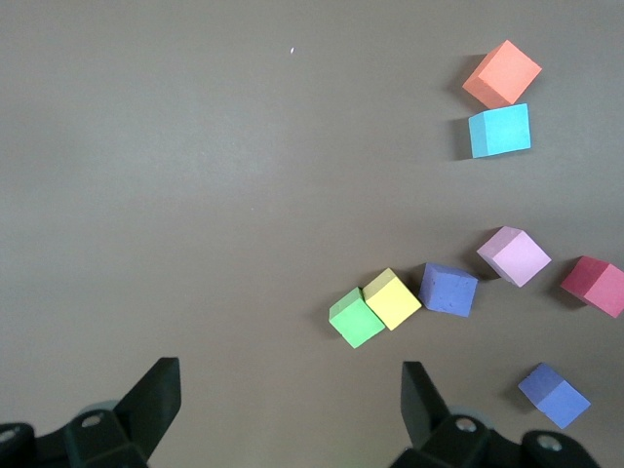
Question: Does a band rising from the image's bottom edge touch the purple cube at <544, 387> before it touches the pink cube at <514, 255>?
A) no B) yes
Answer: B

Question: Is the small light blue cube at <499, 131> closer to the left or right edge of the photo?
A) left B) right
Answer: B

